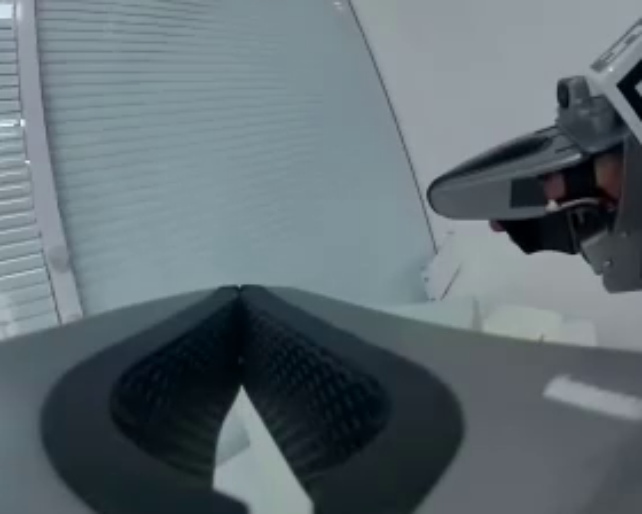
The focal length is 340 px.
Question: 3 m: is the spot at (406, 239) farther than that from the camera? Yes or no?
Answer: No

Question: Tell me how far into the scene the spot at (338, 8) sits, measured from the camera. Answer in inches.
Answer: 40.7 in

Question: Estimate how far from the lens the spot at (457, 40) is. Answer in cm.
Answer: 107.3 cm

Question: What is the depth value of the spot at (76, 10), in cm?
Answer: 41.9 cm

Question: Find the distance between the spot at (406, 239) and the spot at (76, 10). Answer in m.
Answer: 1.095 m

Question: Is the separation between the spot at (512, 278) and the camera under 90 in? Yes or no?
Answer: Yes

